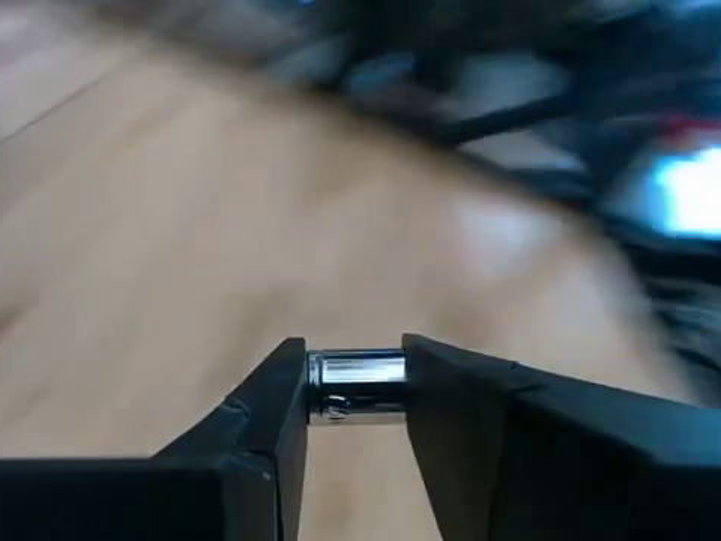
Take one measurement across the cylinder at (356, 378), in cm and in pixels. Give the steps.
Actual size ≈ 1.5 cm
Endpoints: (356, 351), (358, 423)
Size in pixels = √((358 − 356)² + (423 − 351)²) = 72 px
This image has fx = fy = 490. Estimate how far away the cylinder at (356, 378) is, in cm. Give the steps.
Depth = focal length × actual size ÷ size in pixels = 490 × 1.5 ÷ 72 = 10.2 cm
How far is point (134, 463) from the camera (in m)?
0.036
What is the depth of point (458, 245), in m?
0.479
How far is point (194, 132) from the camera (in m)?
0.450
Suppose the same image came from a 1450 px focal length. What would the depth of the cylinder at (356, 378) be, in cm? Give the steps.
Depth = focal length × actual size ÷ size in pixels = 1450 × 1.5 ÷ 72 = 30.2 cm
